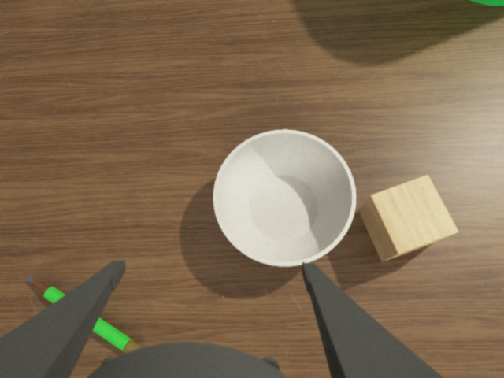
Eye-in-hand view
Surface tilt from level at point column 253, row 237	42°
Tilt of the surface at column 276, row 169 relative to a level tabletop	37°
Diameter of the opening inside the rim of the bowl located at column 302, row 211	83 millimeters
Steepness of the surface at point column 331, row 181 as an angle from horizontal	55°
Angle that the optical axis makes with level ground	72°
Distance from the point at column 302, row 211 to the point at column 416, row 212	73 millimeters
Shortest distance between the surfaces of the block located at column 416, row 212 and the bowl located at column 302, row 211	8 millimeters
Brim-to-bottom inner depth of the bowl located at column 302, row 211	32 millimeters
